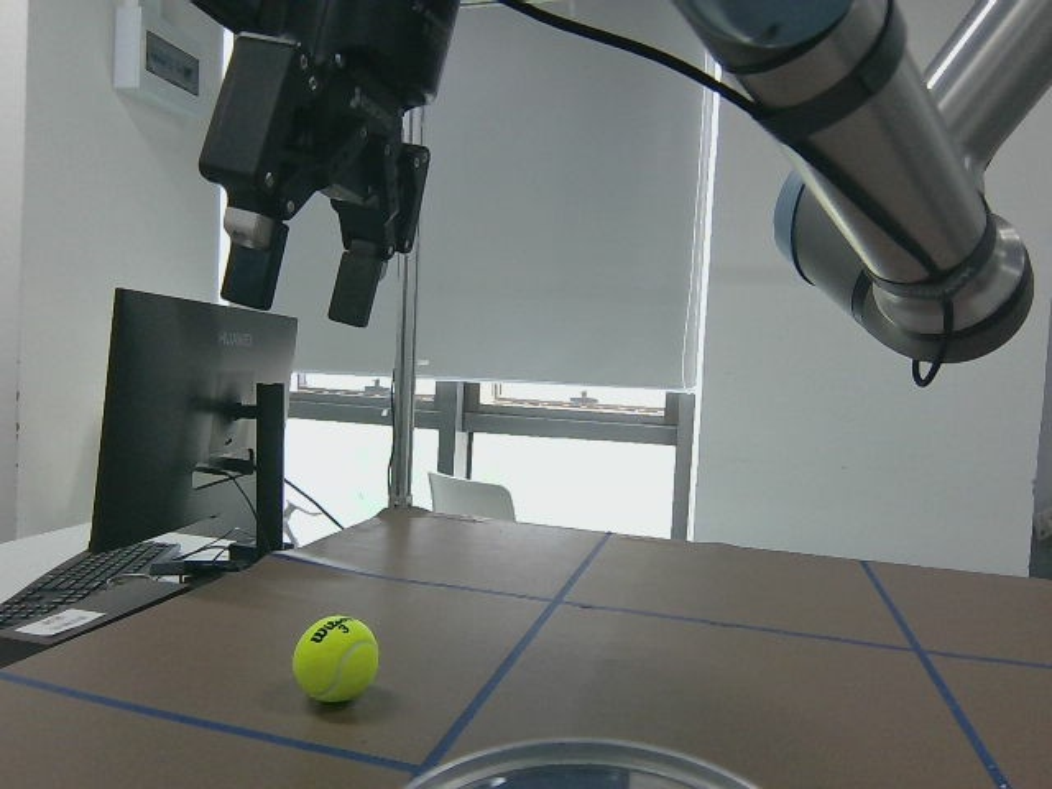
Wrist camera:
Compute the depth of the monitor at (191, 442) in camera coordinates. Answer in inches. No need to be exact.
42 inches

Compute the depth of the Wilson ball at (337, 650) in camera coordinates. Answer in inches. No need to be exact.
24 inches

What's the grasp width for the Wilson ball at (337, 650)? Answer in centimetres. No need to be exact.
7 centimetres

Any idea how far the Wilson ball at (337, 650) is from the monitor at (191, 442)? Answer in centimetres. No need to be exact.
57 centimetres

